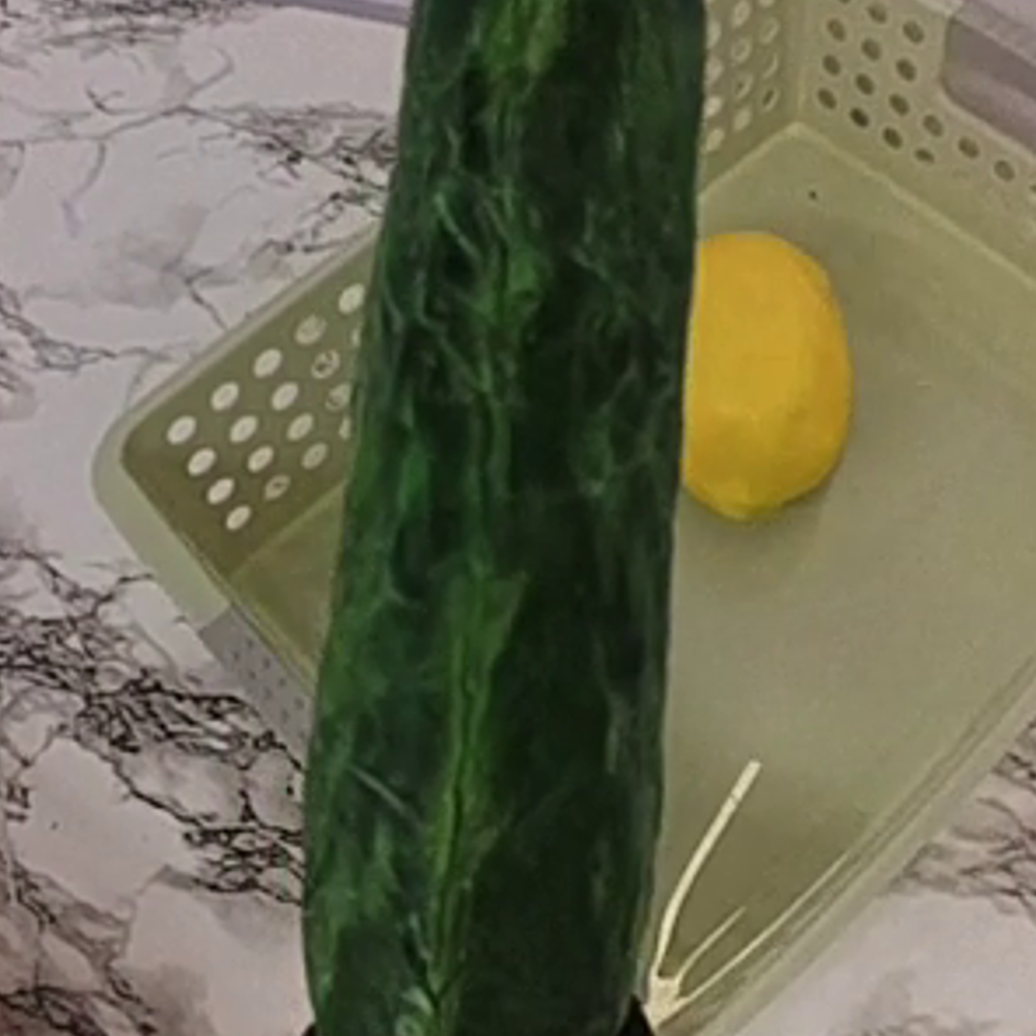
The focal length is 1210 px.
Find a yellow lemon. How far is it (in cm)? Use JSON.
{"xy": [771, 355], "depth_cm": 31.1}
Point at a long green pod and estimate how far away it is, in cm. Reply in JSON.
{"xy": [491, 701], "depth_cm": 7.4}
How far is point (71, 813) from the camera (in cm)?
34.2
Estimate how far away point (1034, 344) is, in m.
0.364
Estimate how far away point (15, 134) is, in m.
0.508
